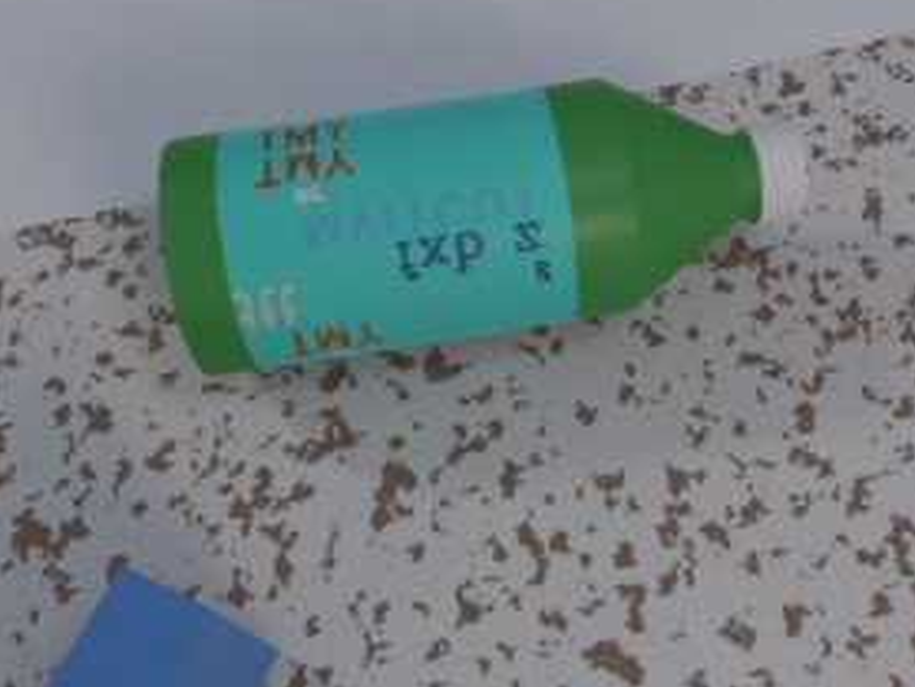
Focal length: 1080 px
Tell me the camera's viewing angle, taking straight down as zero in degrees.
23

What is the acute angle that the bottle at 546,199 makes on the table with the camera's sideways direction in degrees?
8

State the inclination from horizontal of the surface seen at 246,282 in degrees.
43

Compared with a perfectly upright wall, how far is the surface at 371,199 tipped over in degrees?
75

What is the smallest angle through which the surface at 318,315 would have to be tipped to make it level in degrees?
65

